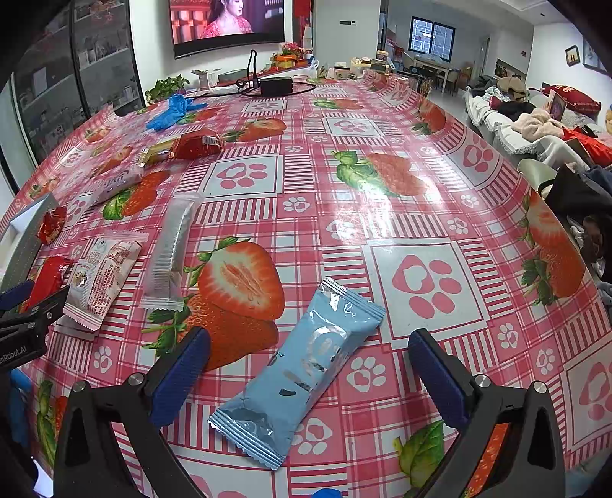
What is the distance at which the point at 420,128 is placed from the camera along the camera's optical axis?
258mm

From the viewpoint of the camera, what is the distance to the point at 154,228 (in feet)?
0.519

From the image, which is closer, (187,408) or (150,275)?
(187,408)

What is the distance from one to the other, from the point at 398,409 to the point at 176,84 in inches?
92.05

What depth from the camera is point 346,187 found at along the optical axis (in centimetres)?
18.5

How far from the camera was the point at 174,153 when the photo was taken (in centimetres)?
20.4

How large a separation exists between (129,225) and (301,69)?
358.6 cm

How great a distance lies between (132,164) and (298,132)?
23.5cm

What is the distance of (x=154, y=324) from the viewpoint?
0.370ft

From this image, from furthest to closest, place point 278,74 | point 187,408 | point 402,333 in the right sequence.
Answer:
point 278,74 > point 402,333 > point 187,408

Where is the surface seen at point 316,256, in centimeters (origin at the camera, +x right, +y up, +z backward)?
(0.5, 0.3, -14.4)

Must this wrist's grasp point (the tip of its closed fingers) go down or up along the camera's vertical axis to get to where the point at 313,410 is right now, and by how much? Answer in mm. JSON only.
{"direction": "down", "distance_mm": 30}

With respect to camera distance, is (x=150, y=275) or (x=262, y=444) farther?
(x=150, y=275)

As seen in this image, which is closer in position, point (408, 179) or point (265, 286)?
point (265, 286)

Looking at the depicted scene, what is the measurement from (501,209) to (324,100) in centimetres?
34.7

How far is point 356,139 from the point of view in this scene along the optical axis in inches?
9.76

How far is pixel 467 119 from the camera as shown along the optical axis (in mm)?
2191

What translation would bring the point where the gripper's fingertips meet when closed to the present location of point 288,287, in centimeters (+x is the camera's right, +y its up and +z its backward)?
(-1.2, 2.2, -0.1)

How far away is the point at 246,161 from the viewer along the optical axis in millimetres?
211

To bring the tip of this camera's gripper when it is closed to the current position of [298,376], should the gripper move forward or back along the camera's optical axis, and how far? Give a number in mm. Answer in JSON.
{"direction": "back", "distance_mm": 41}

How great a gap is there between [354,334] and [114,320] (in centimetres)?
14.8

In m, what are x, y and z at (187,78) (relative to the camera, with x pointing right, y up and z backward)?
(-1.140, 1.720, -1.497)

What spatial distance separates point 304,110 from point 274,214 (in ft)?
0.829

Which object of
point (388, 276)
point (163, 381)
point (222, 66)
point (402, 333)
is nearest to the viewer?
point (163, 381)

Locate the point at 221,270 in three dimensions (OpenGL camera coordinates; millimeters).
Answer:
(-53, -6, -137)

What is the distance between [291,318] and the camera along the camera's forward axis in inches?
4.71

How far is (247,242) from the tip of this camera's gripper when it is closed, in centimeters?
6.7
